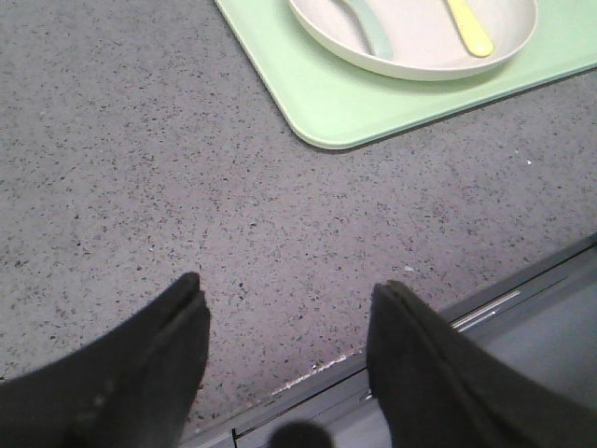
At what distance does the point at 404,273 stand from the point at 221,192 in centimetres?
12.9

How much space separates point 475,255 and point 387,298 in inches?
8.25

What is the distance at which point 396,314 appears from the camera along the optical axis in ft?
0.33

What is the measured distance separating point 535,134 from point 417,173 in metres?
0.11

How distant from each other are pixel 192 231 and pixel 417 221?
0.15 metres

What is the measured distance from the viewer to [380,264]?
0.934 ft

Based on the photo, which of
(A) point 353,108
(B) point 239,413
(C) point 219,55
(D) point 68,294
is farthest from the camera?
(C) point 219,55

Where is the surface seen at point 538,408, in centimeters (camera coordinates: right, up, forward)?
(3.5, -3.0, 6.7)

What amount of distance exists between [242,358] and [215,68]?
22.8 cm

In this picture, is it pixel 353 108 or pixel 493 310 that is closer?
pixel 493 310

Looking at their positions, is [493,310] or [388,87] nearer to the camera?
[493,310]

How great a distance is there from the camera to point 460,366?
0.08m

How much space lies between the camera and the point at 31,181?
0.30 m

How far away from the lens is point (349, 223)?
29.9 cm

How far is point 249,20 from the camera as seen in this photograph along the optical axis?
0.40 meters

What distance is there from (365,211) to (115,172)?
0.552 ft

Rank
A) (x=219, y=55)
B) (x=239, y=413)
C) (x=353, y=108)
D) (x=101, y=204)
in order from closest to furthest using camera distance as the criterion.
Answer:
(x=239, y=413)
(x=101, y=204)
(x=353, y=108)
(x=219, y=55)

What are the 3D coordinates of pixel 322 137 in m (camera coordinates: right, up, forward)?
(0.017, 0.047, 0.330)

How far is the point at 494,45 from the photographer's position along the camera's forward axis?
0.41 metres

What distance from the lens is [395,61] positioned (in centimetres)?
38.3

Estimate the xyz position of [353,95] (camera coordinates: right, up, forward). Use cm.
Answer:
(4.2, 8.4, 35.9)

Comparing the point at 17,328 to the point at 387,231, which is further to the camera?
the point at 387,231

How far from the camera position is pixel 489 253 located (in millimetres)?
295
